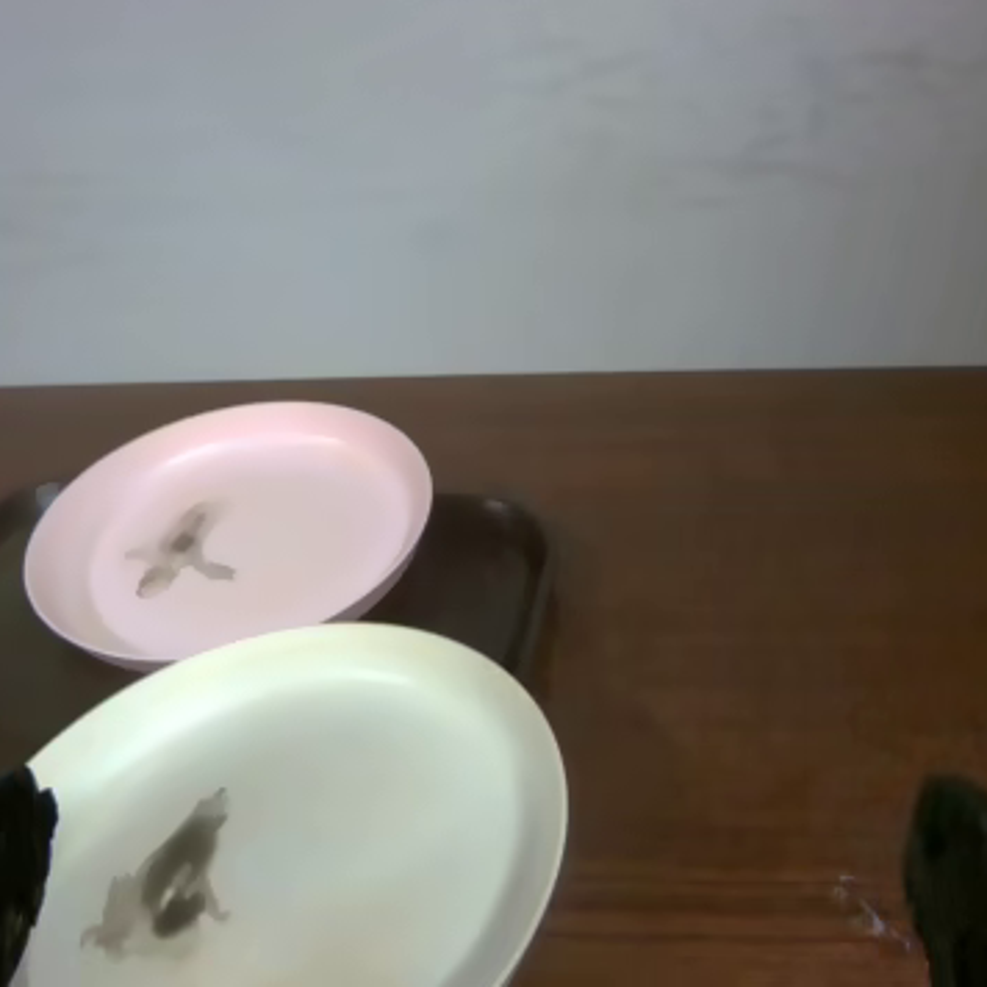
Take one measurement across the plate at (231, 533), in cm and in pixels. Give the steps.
Actual span ≈ 19.0 cm
Edges: (27, 580), (427, 477)
Span in pixels = √((427 - 27)² + (580 - 477)²) = 413 px
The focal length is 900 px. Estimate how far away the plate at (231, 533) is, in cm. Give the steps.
Depth = focal length · actual span / span in pixels = 900 · 19.0 / 413 = 41.4 cm
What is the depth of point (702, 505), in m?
0.46
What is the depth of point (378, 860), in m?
0.28
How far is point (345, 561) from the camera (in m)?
0.42
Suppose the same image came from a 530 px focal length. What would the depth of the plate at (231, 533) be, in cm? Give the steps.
Depth = focal length · actual span / span in pixels = 530 · 19.0 / 413 = 24.4 cm
